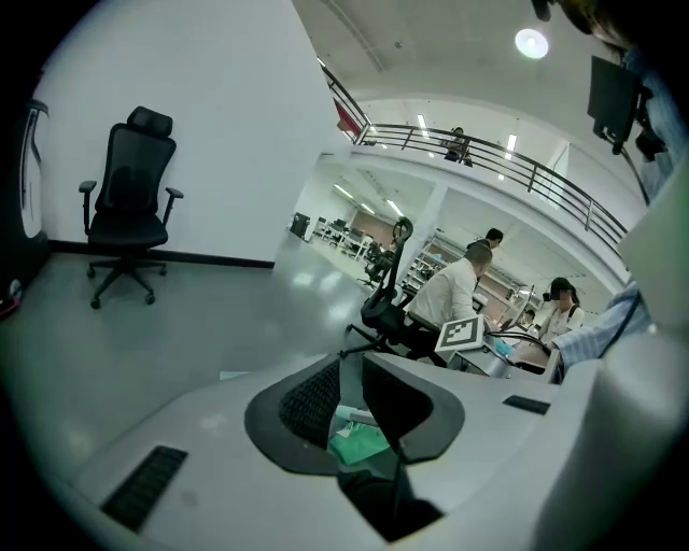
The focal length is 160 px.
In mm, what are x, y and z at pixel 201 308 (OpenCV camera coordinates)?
(-1049, 236, 925)

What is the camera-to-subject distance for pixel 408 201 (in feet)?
14.846

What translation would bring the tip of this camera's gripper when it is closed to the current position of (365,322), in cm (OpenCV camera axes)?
(12.9, 31.7, 114.1)

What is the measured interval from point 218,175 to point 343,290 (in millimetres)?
2360

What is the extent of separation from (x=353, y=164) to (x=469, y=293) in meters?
4.091

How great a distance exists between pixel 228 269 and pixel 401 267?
264.7cm

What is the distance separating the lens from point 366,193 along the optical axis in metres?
4.943

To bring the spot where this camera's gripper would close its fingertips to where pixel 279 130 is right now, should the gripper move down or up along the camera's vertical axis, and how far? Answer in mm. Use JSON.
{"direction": "up", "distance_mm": 1472}

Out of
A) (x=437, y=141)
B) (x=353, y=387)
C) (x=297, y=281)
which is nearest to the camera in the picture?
(x=353, y=387)

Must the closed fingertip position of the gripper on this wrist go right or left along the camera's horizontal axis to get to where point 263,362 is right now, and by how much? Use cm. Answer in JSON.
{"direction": "left", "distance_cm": 53.1}

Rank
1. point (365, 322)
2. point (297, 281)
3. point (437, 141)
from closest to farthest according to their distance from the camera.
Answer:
point (365, 322) < point (297, 281) < point (437, 141)

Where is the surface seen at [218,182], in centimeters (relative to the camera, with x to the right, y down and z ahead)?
(-116.3, -83.5, 110.7)

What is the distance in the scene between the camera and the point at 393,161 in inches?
119.73

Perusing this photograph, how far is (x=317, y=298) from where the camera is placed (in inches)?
79.95

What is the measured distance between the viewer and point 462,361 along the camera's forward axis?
160 millimetres

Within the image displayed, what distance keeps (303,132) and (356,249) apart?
13.895 feet

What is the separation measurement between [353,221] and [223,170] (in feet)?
17.078

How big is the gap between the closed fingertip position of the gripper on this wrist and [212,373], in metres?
0.982

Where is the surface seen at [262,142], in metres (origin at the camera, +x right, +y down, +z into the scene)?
(-0.809, -1.256, 1.173)

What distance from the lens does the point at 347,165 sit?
382.1cm

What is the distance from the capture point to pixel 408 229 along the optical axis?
1.038 metres

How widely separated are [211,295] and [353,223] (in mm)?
5459

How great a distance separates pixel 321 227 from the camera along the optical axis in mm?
5477

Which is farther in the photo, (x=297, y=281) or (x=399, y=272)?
(x=399, y=272)

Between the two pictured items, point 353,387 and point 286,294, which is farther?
point 286,294

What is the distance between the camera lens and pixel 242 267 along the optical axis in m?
1.724

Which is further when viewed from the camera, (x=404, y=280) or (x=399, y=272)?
(x=404, y=280)
